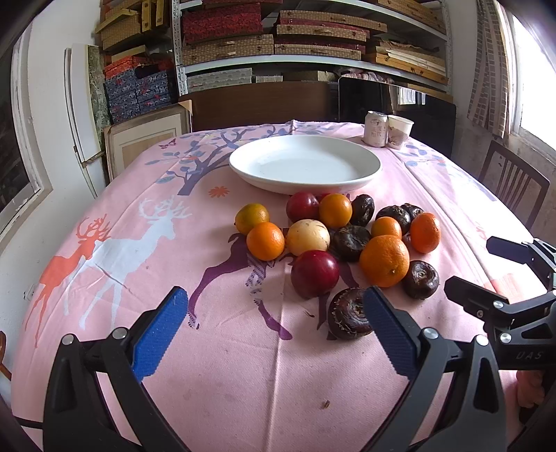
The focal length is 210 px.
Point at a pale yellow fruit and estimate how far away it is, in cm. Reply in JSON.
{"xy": [305, 234], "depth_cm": 19.8}
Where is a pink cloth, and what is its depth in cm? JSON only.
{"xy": [247, 376], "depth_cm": 12.5}
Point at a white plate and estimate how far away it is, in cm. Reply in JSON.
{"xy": [288, 163], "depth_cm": 37.7}
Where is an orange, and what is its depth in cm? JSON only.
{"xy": [385, 258], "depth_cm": 15.7}
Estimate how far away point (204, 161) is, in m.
0.423
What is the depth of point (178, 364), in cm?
12.8
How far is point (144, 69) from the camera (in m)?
0.948
